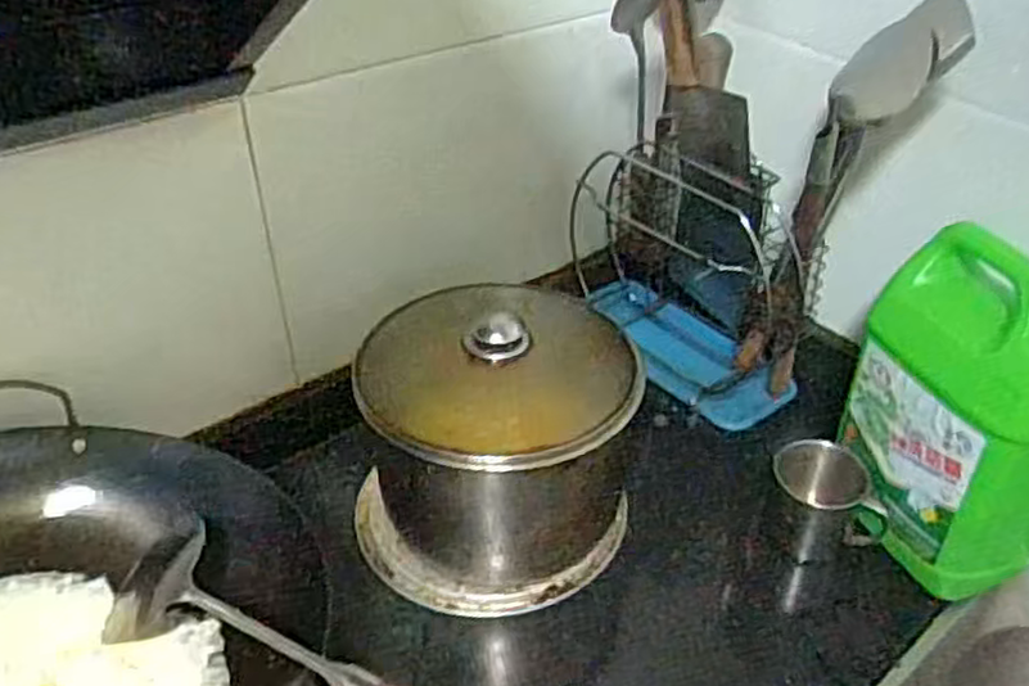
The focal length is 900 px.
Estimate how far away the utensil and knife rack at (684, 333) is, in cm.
93.9
